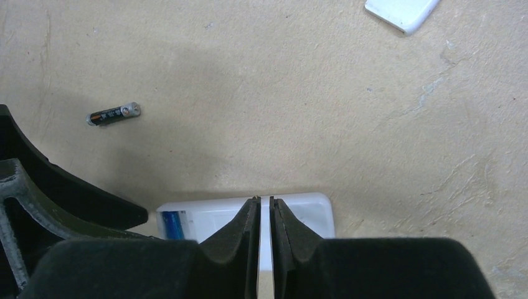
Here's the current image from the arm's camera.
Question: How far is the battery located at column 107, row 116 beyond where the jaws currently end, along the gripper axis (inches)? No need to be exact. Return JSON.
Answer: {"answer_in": 3}

